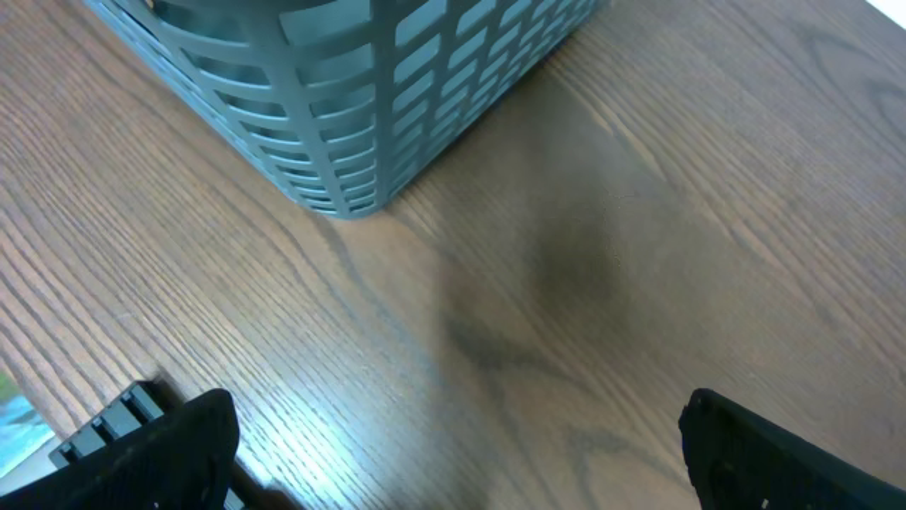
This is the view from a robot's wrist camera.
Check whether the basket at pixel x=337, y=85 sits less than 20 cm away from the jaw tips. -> yep
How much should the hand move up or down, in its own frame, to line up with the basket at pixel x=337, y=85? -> up: 5.5 cm
